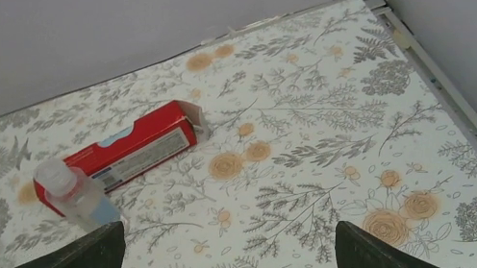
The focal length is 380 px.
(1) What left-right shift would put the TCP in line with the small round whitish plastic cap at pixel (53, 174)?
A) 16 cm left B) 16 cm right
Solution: A)
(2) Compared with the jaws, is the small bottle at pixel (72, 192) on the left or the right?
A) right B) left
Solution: B)
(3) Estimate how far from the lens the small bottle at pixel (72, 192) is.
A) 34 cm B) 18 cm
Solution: A)
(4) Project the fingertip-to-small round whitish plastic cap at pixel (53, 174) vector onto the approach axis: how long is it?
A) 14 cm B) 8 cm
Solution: A)
